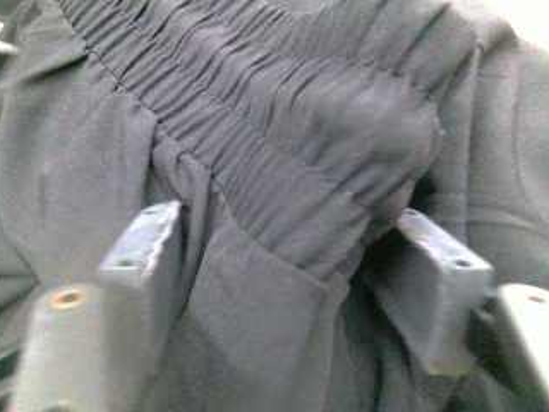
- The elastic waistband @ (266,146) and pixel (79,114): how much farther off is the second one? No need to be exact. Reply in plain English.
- From the camera, pixel (79,114) is more distant than the elastic waistband @ (266,146) by 3 cm.
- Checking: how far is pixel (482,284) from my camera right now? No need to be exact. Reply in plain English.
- The depth of pixel (482,284) is 7 cm.
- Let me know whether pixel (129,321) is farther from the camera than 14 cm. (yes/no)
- No.
